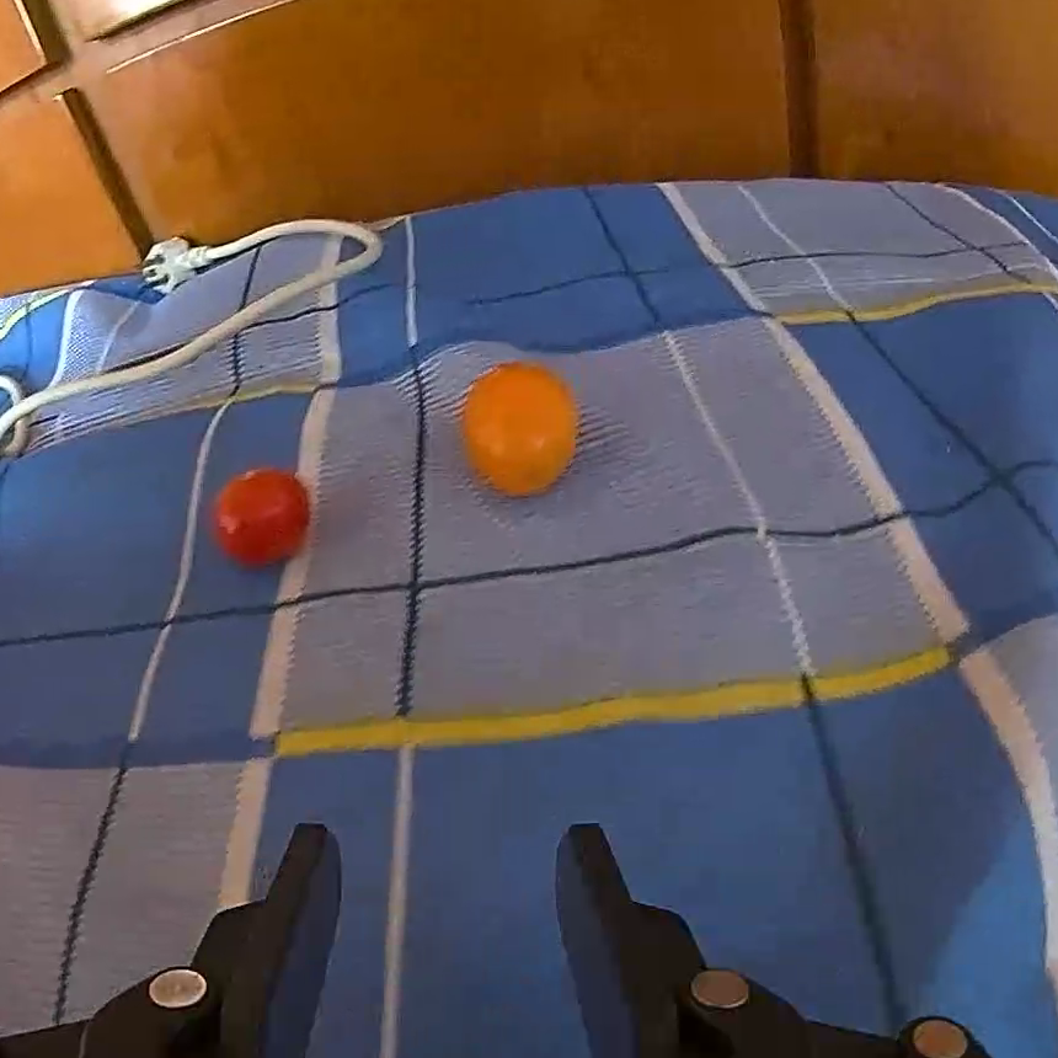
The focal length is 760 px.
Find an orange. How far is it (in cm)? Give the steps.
Location: (521, 413)
Edge pixels: (461, 429), (576, 429)
Size in the image = 576 - 461 = 115 px
Real size ≈ 3.2 cm
Depth = focal length * real size / size in the image = 760 * 3.2 / 115 = 21.1 cm
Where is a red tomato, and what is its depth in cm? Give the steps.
Location: (261, 513)
Edge pixels: (261, 468), (261, 565)
Size in the image = 565 - 468 = 97 px
Real size ≈ 2.8 cm
Depth = focal length * real size / size in the image = 760 * 2.8 / 97 = 21.9 cm
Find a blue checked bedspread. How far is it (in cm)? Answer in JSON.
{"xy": [971, 619], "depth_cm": 14.7}
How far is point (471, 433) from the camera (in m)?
0.205
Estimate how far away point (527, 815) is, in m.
0.152
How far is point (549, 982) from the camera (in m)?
0.128
